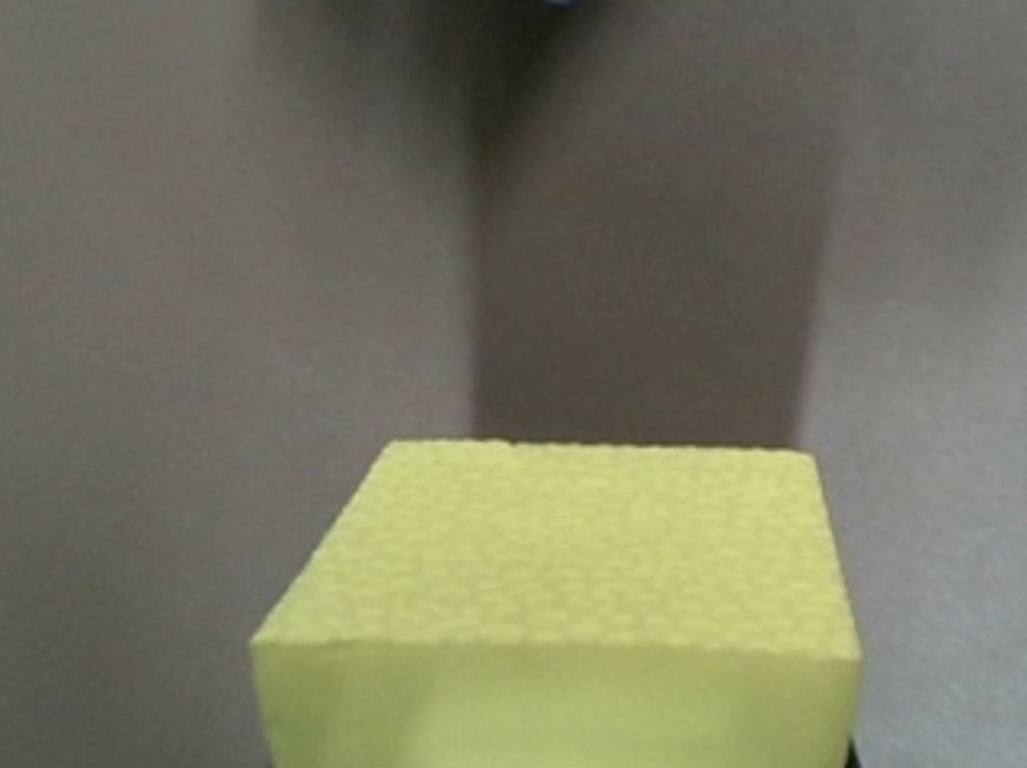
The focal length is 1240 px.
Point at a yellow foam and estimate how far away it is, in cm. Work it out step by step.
Pixel: (555, 673)
Opposite edges: (276, 761), (843, 761)
Size in pixels = 843 − 276 = 567 px
Real size ≈ 5.5 cm
Distance from the camera = focal length × real size ÷ size in pixels = 1240 × 5.5 ÷ 567 = 12.0 cm
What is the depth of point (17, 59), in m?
0.242
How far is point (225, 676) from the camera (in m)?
0.260
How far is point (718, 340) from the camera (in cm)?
22.7
